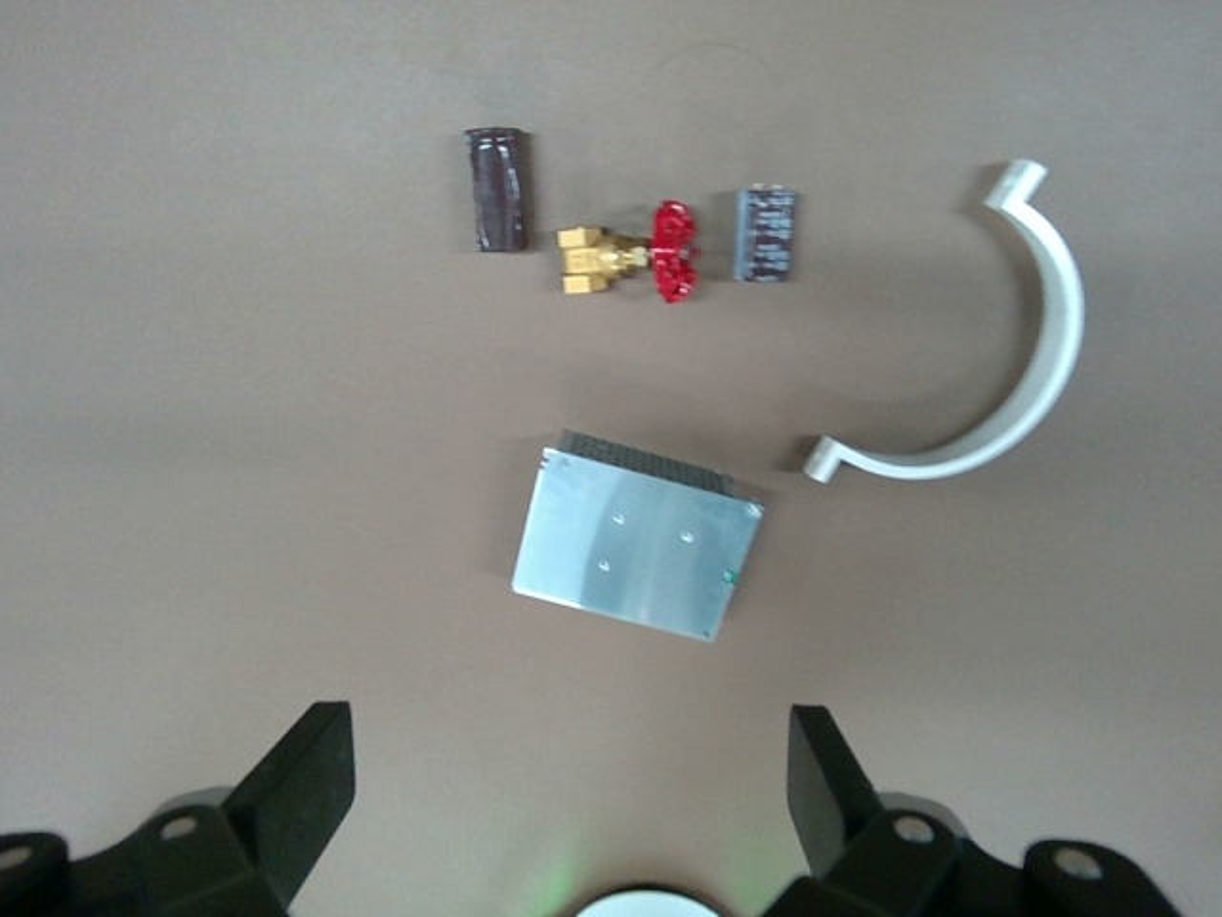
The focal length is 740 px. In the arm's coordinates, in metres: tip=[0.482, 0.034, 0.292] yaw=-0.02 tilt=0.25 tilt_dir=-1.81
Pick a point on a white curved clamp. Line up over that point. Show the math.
White curved clamp: pixel (1054, 358)
Going straight down, the gripper lands at: (625, 406)
Error right in the picture ≈ 0.238 m
Error up in the picture ≈ 0.032 m
Picture right, in the arm's axes = (cos(yaw), sin(yaw)) = (cos(-0.02), sin(-0.02)) = (1.000, -0.020)
Picture up, in the arm's axes = (-sin(yaw), cos(yaw)) = (0.020, 1.000)
Move = error right × picture right + error up × picture up = 0.238 × (1.000, -0.020) + 0.032 × (0.020, 1.000) = (0.239, 0.027) m
Target = tip + move = (0.482, 0.034) + (0.239, 0.027) = (0.721, 0.061) m
Distance to move = √(0.239² + 0.027²) = 0.241 m
Already lined up (within 0.02 m)? 0.241 ≥ 0.02, so no
